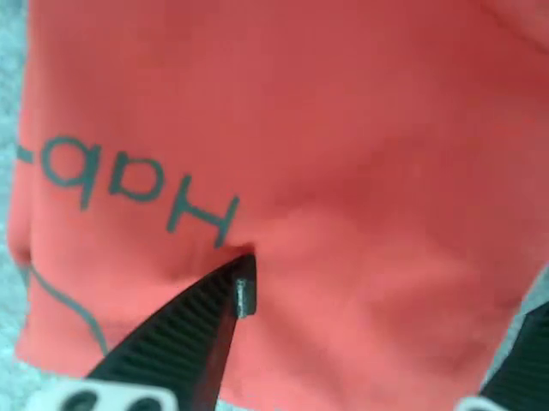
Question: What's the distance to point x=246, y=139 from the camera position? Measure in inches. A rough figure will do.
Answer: 5

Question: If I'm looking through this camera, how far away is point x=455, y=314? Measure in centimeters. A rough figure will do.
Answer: 14

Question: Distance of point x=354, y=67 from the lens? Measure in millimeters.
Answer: 110

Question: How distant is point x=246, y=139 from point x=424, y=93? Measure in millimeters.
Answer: 53

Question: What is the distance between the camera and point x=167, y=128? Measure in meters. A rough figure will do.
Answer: 0.11

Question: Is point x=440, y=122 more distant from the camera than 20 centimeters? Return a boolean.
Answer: False

